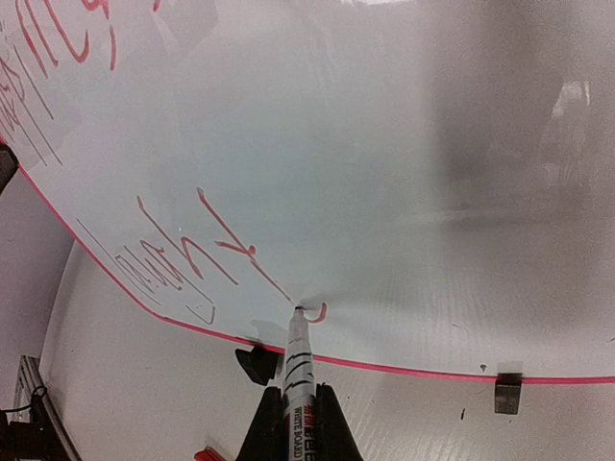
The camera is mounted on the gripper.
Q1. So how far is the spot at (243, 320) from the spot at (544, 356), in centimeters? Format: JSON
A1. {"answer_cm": 15.9}

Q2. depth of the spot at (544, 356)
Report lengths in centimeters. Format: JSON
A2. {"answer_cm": 10.5}

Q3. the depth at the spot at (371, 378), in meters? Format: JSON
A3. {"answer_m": 0.188}

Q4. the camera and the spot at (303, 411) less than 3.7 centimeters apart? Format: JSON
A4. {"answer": false}

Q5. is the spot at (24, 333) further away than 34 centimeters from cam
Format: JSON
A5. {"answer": true}

